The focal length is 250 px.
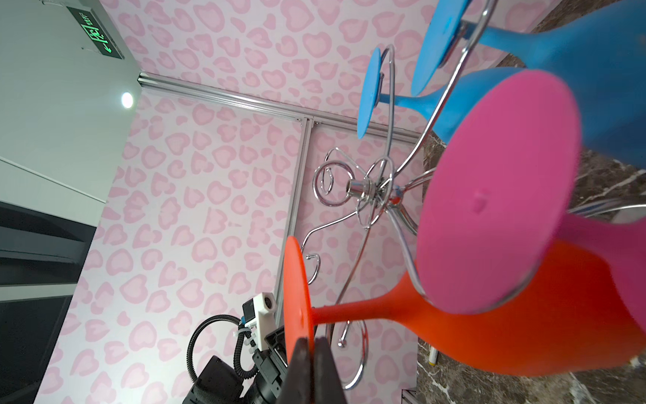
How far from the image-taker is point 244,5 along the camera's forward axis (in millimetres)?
565

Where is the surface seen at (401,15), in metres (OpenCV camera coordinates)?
(0.160, -0.363, 0.541)

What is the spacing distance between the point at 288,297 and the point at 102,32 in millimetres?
2290

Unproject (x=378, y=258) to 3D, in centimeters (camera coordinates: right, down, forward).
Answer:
(17.1, 16.5, 78.7)

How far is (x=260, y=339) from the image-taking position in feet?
1.176

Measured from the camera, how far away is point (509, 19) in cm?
52.1

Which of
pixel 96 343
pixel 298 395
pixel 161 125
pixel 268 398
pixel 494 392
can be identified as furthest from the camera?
pixel 161 125

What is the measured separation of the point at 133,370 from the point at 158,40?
2.716ft

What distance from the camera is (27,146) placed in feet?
4.773

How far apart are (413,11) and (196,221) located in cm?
73.0

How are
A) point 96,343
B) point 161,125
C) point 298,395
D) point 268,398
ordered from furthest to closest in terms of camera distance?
point 161,125 > point 96,343 > point 268,398 > point 298,395

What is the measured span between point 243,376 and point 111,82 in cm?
245.5

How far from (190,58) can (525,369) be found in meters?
0.899

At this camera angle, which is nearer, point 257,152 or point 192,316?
point 192,316

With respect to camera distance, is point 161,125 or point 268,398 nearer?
point 268,398

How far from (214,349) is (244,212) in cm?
36.3

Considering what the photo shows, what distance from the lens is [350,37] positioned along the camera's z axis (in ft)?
1.967

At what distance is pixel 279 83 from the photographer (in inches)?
30.03

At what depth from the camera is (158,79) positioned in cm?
78.9

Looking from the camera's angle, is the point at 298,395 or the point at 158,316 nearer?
the point at 298,395

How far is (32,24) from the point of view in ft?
4.693

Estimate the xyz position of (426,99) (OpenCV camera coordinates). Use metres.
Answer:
(0.095, -0.089, 0.241)

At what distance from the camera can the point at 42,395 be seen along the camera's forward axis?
566mm
